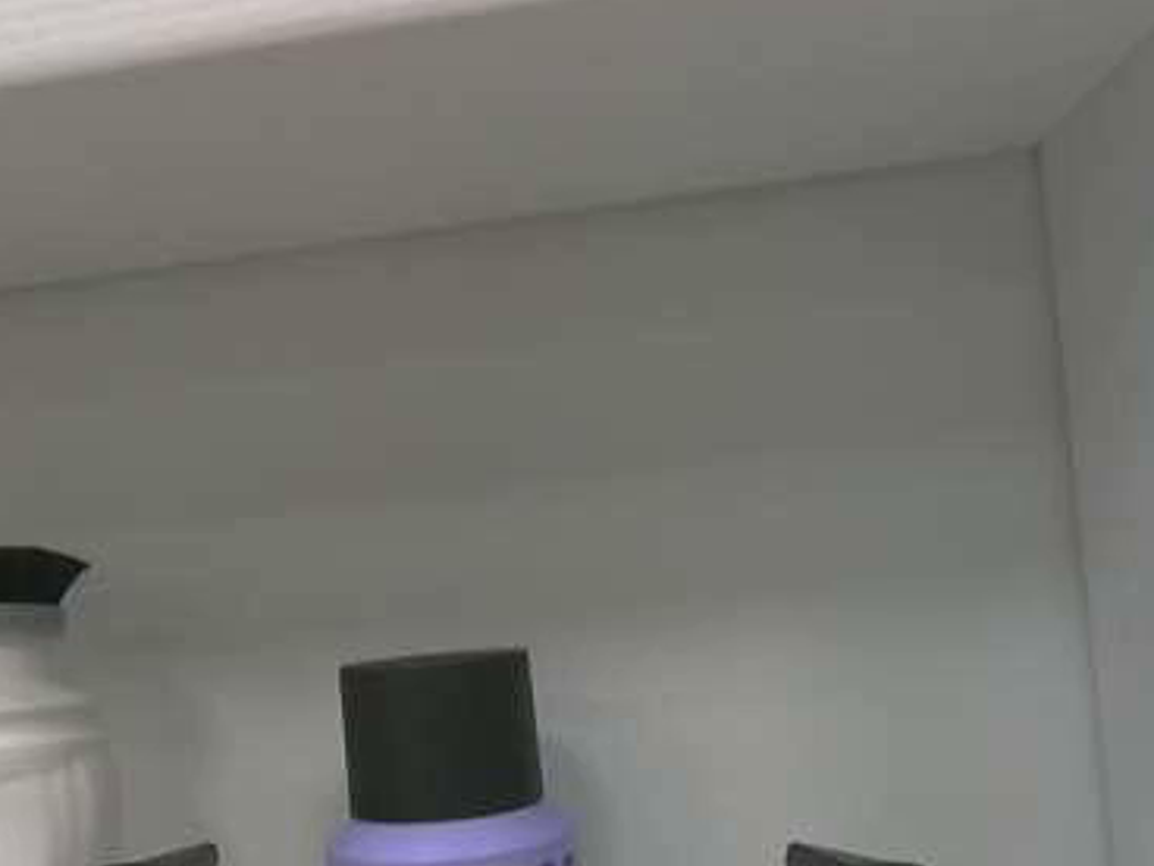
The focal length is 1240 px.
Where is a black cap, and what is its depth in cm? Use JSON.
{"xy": [440, 726], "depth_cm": 20.3}
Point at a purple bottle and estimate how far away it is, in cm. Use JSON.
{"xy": [453, 864], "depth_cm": 19.9}
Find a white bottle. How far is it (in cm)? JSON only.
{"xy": [1, 820], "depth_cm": 20.4}
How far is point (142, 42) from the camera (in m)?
0.160
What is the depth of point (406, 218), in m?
0.241
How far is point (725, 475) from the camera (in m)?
0.244
